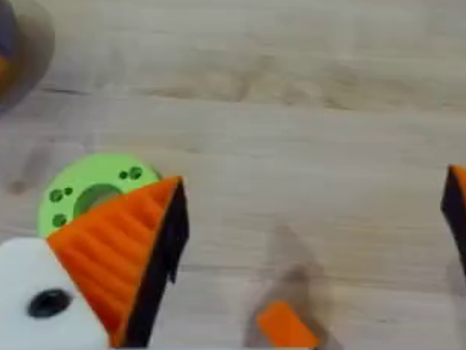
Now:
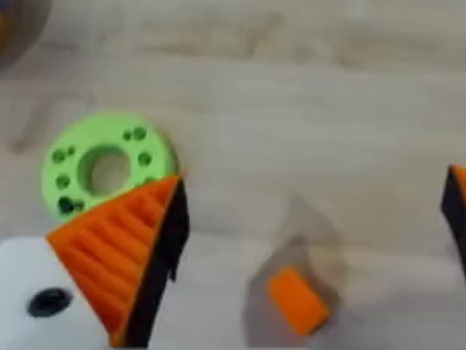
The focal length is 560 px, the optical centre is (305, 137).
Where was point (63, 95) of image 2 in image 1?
[61, 137]
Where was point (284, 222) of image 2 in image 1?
[276, 257]
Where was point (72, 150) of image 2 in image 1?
[70, 190]
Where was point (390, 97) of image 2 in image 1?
[375, 135]
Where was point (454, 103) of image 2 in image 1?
[437, 141]
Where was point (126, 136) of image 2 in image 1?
[122, 176]
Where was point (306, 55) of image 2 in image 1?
[295, 97]
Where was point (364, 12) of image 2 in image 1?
[350, 57]
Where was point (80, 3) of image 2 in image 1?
[79, 50]
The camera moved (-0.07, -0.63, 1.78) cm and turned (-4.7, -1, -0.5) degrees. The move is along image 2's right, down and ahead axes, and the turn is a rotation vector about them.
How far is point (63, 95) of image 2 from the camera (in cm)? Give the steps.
In image 1: (61, 137)
Lens distortion: small
Without the rotation = (61, 137) rotated by (4.7, 1, 0.5) degrees = (72, 89)
Disparity in x = 72 - 63 = 9 px, too small to triangulate
Depth: about 42.1 cm
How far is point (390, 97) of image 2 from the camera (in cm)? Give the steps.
In image 1: (375, 135)
Lens distortion: small
Without the rotation = (375, 135) rotated by (4.7, 1, 0.5) degrees = (385, 90)
Disparity in y = 90 - 97 = -7 px, too small to triangulate
Depth: about 41.3 cm
